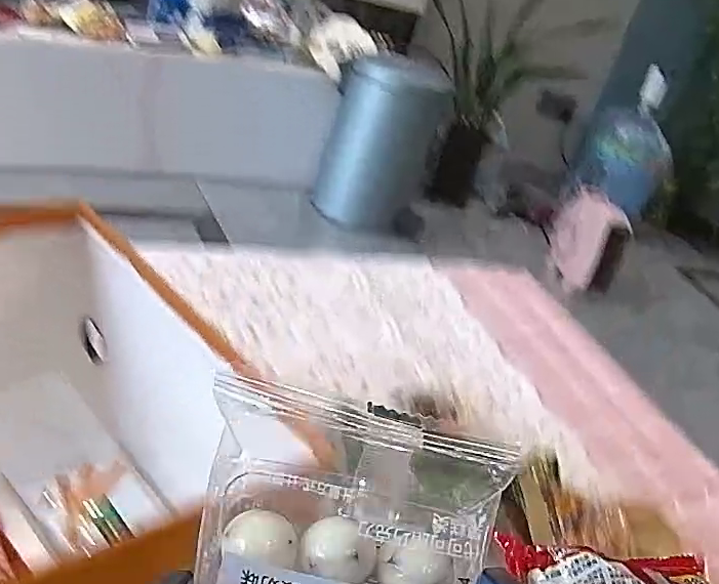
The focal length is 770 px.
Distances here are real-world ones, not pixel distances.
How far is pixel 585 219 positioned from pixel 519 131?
672mm

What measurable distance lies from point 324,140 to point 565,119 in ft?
3.381

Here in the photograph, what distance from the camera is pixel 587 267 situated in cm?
187.0

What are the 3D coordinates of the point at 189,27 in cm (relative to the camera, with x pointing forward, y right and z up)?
(173.8, -39.9, 64.5)

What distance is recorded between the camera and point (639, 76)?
8.212 ft

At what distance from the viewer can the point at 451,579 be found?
13.5cm

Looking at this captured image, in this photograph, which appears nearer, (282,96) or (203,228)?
(203,228)

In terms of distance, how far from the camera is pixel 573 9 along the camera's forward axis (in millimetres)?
2274

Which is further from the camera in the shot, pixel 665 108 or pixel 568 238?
pixel 665 108

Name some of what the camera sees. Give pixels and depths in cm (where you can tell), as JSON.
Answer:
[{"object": "blue bin", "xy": [383, 140], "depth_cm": 173.3}, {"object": "water bottle", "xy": [625, 160]}]

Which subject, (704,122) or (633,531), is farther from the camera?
(704,122)

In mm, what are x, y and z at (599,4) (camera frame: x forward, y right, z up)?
(2292, 770, 953)

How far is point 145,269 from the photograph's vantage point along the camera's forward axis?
35.8cm

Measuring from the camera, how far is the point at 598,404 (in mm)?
614

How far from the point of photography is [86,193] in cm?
158.9

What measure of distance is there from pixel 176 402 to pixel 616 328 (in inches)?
63.93

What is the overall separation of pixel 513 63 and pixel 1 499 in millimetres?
1974

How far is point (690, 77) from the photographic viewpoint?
2.569 m
